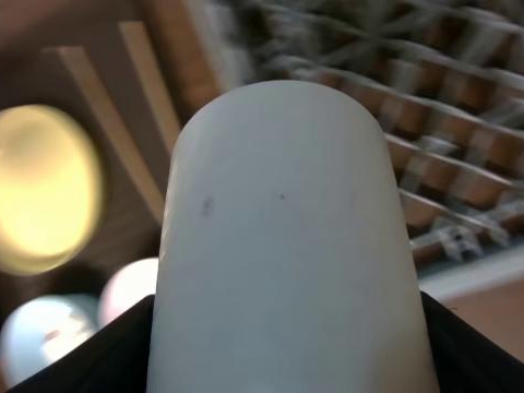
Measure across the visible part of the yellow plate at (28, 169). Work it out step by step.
True span ≈ 18.3 cm
Opposite edges: (18, 107), (41, 271)
Span in the image = √((41 − 18)² + (271 − 107)²) = 166 px
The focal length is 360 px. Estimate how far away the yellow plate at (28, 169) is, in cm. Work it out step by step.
Distance = focal length × true span / span in the image = 360 × 18.3 / 166 = 39.7 cm
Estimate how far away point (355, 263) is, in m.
0.072
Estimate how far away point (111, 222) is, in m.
0.384
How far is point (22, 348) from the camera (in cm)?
38.6
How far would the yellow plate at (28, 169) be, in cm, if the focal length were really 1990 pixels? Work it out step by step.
Distance = focal length × true span / span in the image = 1990 × 18.3 / 166 = 219.4 cm
